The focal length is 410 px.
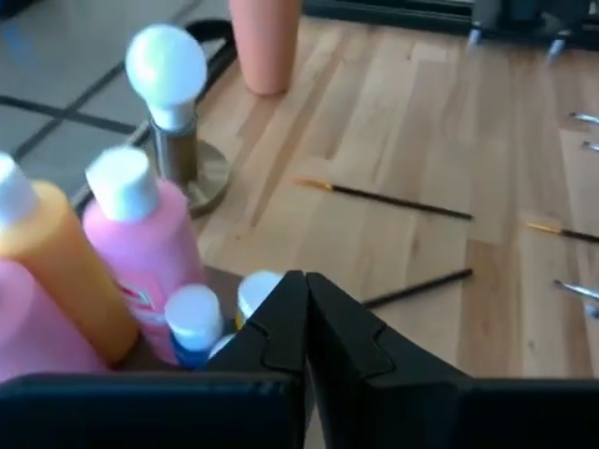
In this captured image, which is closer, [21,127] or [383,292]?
[383,292]

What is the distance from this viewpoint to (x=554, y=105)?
498 millimetres

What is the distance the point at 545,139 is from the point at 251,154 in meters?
0.32

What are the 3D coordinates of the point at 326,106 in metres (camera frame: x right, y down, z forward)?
(0.031, -0.142, 0.492)

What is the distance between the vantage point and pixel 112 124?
1.87 meters

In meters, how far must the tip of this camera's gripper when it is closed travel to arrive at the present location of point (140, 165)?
0.10

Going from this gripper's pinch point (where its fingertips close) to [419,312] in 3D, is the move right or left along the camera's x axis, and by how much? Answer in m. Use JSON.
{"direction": "right", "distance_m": 0.089}

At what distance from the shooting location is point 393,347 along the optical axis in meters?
0.07

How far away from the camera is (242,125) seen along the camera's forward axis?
1.527ft

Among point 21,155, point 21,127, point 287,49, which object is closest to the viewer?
point 287,49

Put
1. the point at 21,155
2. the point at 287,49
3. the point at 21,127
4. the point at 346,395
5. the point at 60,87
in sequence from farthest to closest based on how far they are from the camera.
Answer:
the point at 60,87 > the point at 21,127 > the point at 21,155 > the point at 287,49 > the point at 346,395

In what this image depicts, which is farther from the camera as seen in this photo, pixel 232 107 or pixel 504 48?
pixel 504 48

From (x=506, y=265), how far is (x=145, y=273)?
0.29m

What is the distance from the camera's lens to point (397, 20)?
631mm

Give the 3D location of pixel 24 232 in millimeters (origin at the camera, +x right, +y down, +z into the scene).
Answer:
(-127, 4, 176)

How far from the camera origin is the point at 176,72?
0.933 ft

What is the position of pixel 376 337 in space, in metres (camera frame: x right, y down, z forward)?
(0.013, 0.019, 0.071)

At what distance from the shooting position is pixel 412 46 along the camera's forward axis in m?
0.59

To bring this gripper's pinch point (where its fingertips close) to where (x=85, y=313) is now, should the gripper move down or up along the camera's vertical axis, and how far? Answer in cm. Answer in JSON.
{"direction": "down", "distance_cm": 3.2}

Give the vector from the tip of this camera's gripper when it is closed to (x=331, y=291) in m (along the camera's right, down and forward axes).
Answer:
(0.006, -0.005, -0.018)

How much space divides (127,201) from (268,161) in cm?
26.4

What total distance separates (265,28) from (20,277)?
1.198 ft

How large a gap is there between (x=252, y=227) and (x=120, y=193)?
20.3cm

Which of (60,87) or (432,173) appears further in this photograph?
(60,87)

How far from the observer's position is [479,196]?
396 mm

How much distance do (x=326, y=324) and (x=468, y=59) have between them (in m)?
0.59

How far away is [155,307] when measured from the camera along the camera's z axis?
210 millimetres
